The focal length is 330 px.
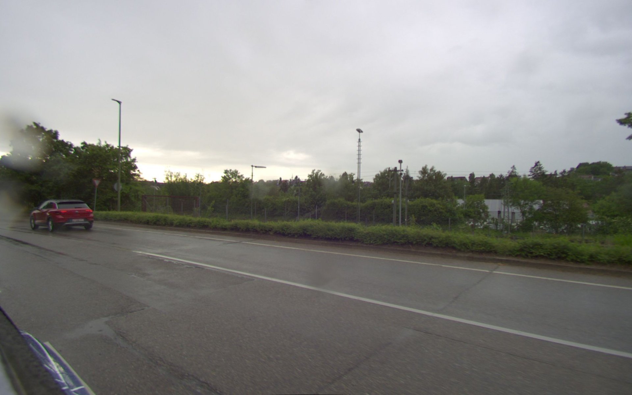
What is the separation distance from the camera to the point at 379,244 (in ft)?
32.5

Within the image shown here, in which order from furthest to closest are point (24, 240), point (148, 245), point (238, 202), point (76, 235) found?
point (238, 202), point (76, 235), point (24, 240), point (148, 245)

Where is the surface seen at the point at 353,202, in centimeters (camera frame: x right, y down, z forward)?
(800, 122, 6186)

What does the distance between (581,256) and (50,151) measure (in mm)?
41226

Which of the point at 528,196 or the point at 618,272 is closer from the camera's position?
the point at 618,272

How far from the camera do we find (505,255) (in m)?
7.88

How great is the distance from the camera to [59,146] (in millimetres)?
33707

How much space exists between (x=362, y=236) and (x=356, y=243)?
0.91 feet

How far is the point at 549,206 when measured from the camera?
46481mm

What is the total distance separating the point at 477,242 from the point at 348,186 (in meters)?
58.4

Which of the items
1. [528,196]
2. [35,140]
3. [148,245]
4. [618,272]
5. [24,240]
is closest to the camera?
[618,272]

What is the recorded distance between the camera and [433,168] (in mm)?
61304

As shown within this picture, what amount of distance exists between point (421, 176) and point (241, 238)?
54.4 meters

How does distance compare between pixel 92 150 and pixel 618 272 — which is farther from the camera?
pixel 92 150

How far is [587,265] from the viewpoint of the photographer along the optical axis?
6.60m

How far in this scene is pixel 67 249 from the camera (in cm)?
1003

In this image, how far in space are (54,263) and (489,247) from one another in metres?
10.5

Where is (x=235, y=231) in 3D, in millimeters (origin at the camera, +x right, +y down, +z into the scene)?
(-3270, 1467, 14262)

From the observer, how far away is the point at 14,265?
763cm

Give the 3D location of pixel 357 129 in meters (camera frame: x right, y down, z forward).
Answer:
(5.50, -7.66, 38.93)

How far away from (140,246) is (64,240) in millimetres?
4199

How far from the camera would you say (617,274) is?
6217 millimetres

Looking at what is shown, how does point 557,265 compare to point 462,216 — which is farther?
point 462,216
